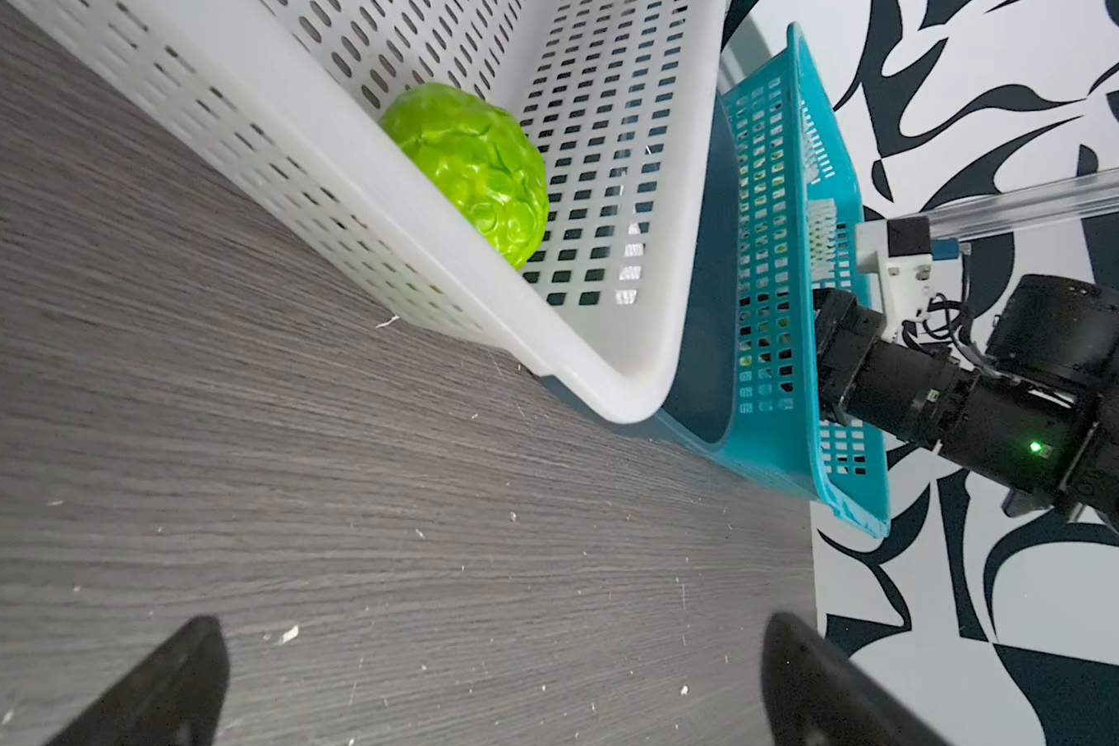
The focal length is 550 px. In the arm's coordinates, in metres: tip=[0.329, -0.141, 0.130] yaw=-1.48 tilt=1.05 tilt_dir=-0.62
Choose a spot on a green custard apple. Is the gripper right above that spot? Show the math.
Green custard apple: at (471, 147)
Spot straight below the gripper: (205, 578)
Offset right in the image ≈ 0.040 m
Offset up in the image ≈ 0.126 m
Image right, in the arm's axes = (cos(yaw), sin(yaw)) = (cos(-1.48), sin(-1.48)) = (0.091, -0.996)
Image up, in the arm's axes = (-sin(yaw), cos(yaw)) = (0.996, 0.091)
Move = offset right × image right + offset up × image up = 0.040 × (0.091, -0.996) + 0.126 × (0.996, 0.091) = (0.129, -0.028) m
Target = tip + move = (0.329, -0.141) + (0.129, -0.028) = (0.458, -0.169) m
Length of the move = √(0.129² + (-0.028)²) = 0.132 m
Lined up (within 0.02 m)? 0.132 ≥ 0.02, so no
